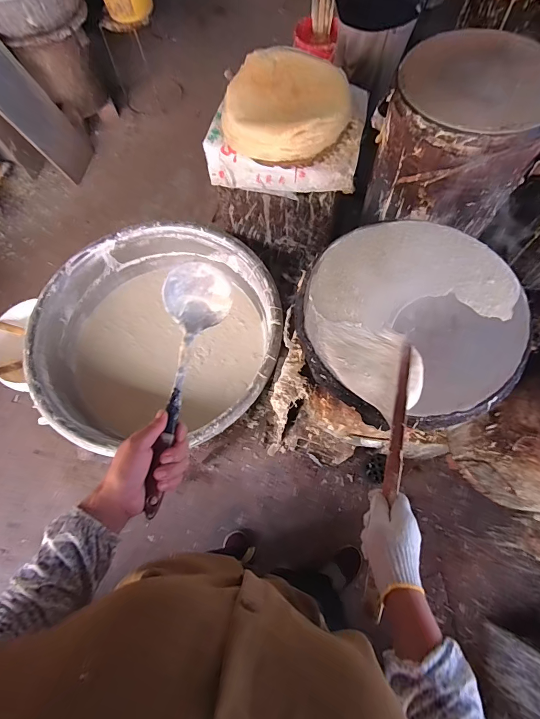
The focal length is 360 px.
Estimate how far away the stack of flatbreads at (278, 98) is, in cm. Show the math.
Edges: (222, 105), (351, 105)
Real size ≈ 38.5 cm
Size in pixels = 351 - 222 = 129 px
Distance from the camera = focal length × real size / size in pixels = 360 × 38.5 / 129 = 107.4 cm
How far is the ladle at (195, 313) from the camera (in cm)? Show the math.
Edges: (177, 265), (155, 515)
Real size ≈ 33.0 cm
Size in pixels = √((177 - 155)² + (515 - 265)²) = 251 px
Distance from the camera = focal length × real size / size in pixels = 360 × 33.0 / 251 = 47.3 cm
